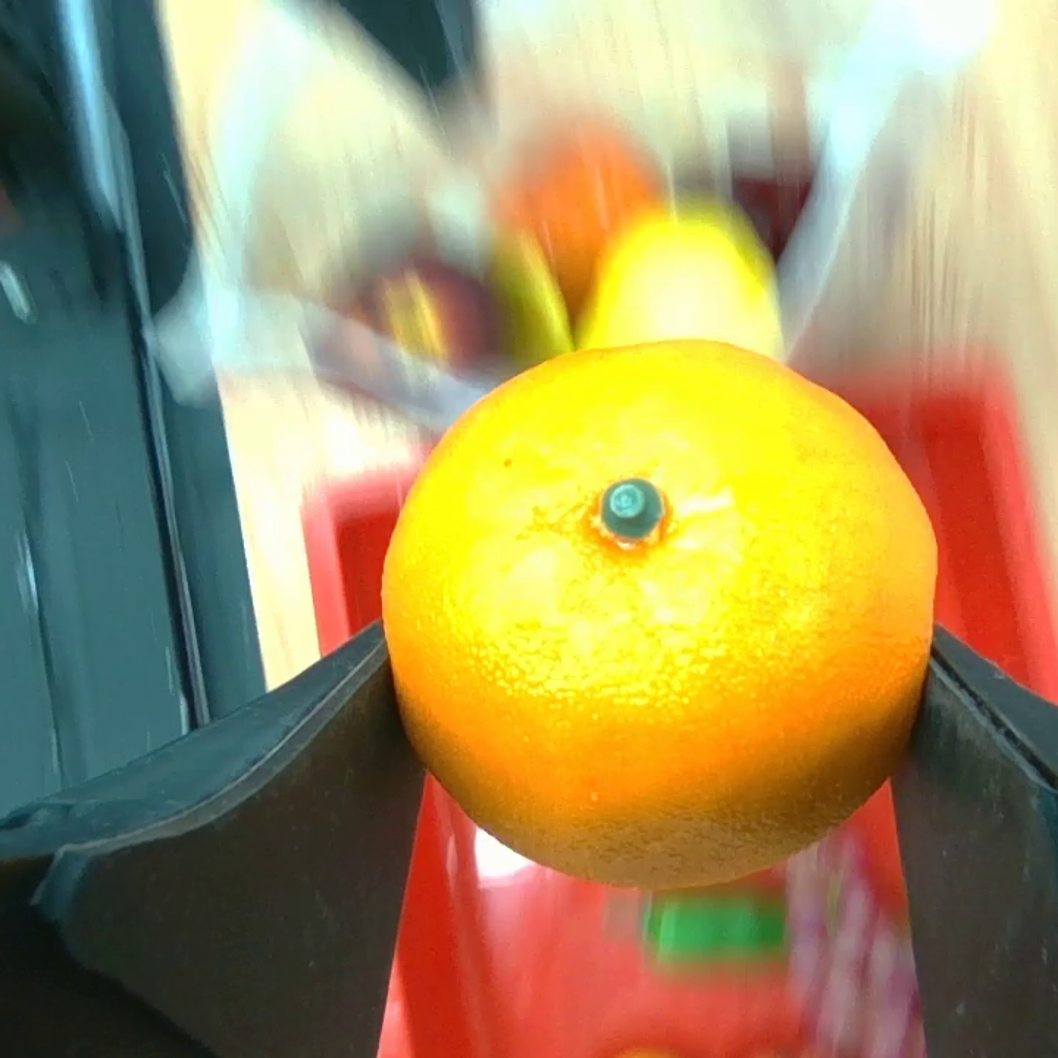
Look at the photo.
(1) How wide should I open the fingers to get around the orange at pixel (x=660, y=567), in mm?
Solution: 66 millimetres
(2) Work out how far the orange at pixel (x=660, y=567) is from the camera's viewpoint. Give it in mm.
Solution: 101 millimetres
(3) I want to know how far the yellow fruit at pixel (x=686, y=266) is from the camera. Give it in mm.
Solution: 310 millimetres
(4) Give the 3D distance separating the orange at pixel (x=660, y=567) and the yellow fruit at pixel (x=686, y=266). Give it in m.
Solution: 0.228 metres
